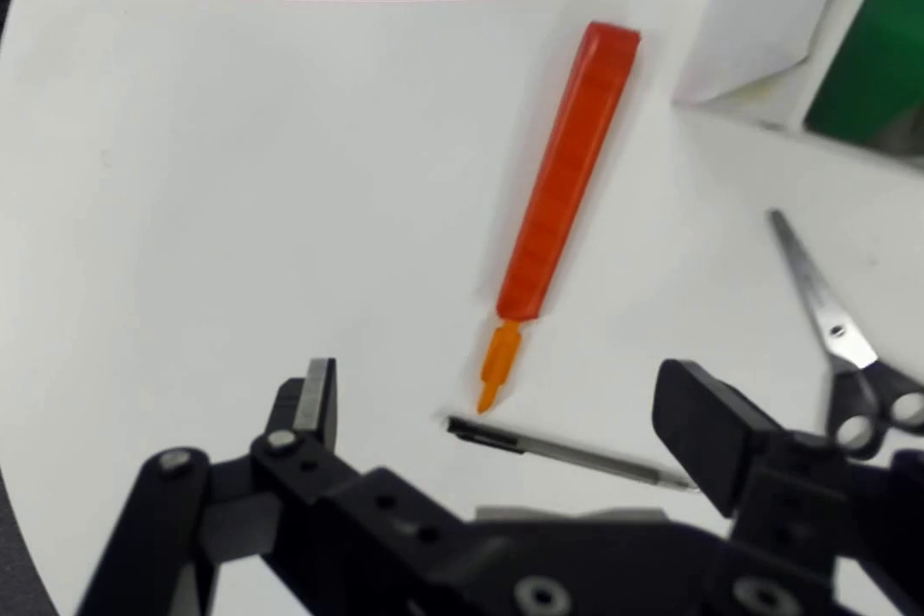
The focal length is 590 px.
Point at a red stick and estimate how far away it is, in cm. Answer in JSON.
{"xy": [555, 205], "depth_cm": 26.5}
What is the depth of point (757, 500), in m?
0.09
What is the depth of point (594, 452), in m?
0.33
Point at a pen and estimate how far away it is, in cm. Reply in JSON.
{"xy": [579, 455], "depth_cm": 32.8}
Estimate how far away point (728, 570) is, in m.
0.07
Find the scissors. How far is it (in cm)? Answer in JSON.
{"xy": [853, 346], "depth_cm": 28.4}
